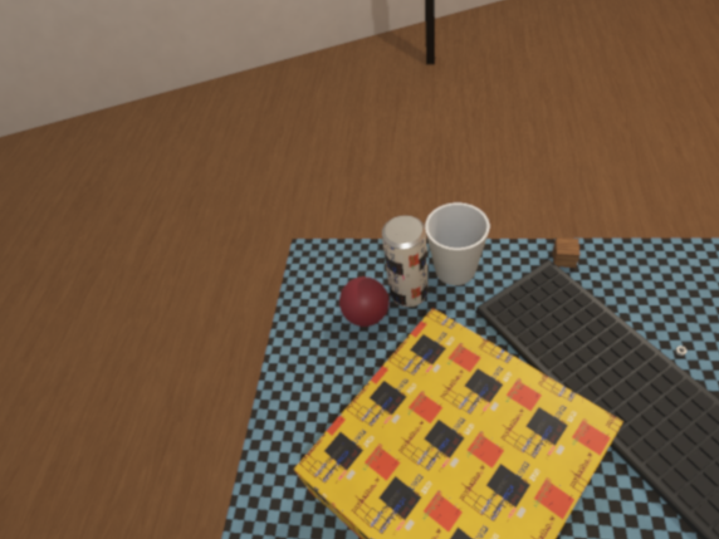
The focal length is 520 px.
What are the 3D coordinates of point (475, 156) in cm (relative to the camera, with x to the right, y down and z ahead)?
(46.4, -45.1, 209.3)

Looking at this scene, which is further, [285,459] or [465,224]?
[465,224]

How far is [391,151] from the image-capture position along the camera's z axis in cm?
217.5

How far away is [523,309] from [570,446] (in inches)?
8.50

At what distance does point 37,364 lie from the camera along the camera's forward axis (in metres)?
1.74

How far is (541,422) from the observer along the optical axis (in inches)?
20.18

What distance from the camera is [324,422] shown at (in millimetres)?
635

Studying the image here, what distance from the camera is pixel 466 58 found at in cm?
251.6

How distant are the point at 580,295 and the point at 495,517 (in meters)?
0.33

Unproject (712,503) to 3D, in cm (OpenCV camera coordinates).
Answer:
(35.0, 23.2, 51.7)

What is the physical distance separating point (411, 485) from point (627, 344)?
328 millimetres

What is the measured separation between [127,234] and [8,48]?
109.1 cm

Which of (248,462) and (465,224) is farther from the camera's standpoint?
(465,224)

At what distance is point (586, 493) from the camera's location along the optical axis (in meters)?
0.55

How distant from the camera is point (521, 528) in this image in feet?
1.50

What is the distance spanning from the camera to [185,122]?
2486 mm

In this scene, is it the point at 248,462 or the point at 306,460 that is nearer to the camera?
the point at 306,460
